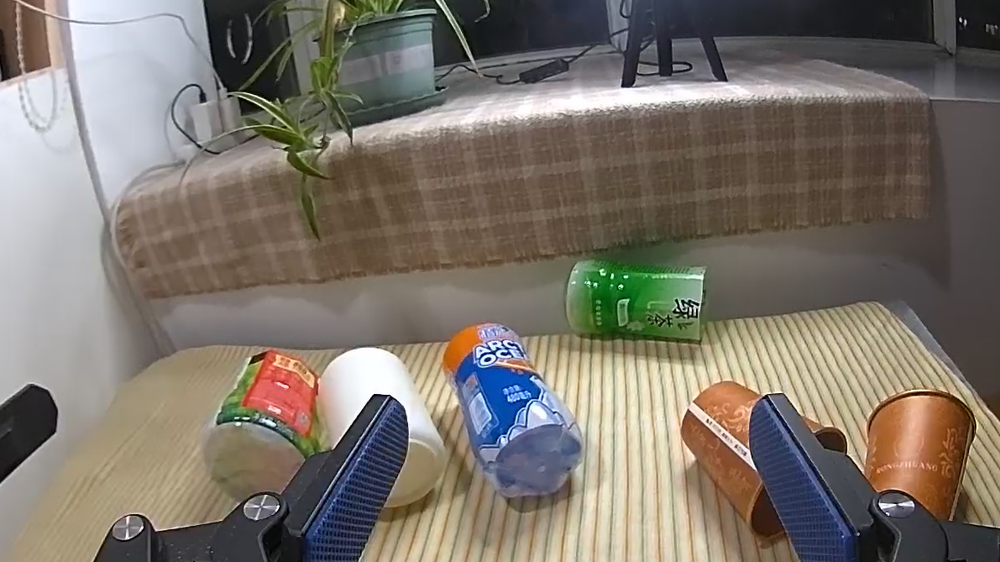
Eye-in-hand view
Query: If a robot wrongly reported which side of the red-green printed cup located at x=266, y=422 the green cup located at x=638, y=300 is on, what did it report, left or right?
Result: left
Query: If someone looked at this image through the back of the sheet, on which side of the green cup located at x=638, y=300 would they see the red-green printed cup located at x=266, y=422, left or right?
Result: right
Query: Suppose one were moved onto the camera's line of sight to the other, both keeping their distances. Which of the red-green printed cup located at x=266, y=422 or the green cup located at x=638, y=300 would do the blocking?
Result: the red-green printed cup
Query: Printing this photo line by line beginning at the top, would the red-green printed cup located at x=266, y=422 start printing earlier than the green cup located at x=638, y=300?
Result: no
